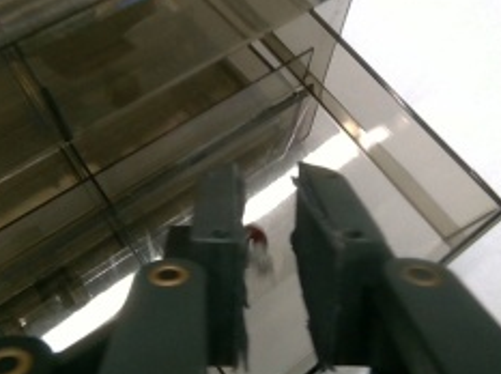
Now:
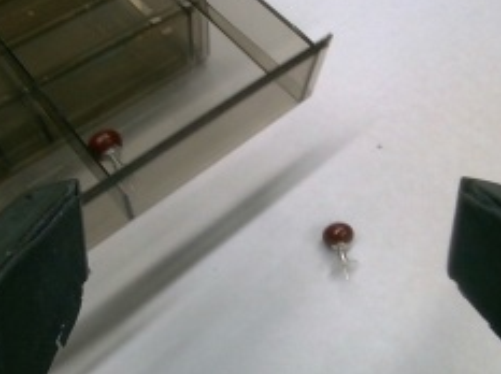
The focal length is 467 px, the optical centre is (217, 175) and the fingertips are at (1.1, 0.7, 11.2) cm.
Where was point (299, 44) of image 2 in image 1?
[486, 202]
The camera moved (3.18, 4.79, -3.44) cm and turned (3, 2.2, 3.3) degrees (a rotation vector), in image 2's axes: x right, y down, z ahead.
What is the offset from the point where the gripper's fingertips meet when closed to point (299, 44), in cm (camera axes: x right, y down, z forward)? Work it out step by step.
In image 1: (486, 202)
Lens distortion: small
Without the rotation = (486, 202) rotated by (-3, -2.2, -3.3) degrees = (465, 211)
Disparity in y = 211 - 44 = 167 px
Pixels from centre = 211 - 175 = 36 px
Depth = (focal length * move down - pixels from centre * move ahead) / disparity = (467 * 4.79 - 36 * (-3.44)) / 167 = (2236.93 - (-123.84)) / 167 = 2360.77 / 167 = 14.1 cm
Right of the camera = (x - centre x) * depth / focal length = (299 - 217) * 14.1 / 467 = 2.5 cm
Down from the camera = (y - centre y) * depth / focal length = (44 - 175) * 14.1 / 467 = -4.0 cm
Offset = (right, down, depth) - fingertips = (2.5, -4.0, 14.1) - (1.1, 0.7, 11.2) = (1.4, -4.7, 2.9) cm
Would closing now pinch that exact spot? no
